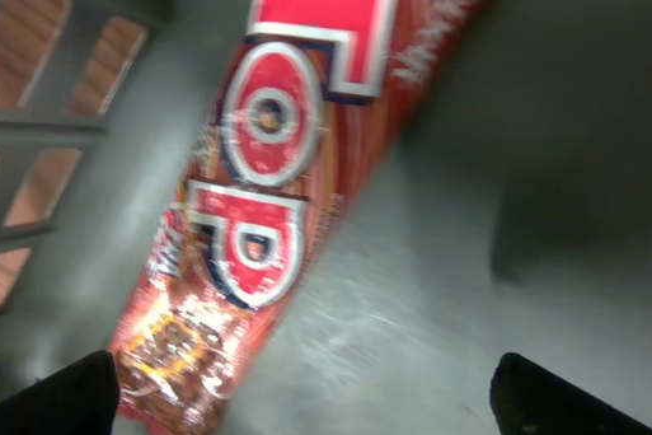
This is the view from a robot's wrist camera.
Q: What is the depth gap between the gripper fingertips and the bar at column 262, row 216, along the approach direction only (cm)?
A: 2.5 cm forward.
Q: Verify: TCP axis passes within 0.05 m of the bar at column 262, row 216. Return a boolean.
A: True
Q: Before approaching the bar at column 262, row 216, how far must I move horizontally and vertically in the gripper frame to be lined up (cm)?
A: 0.9 cm left, 2.9 cm up.
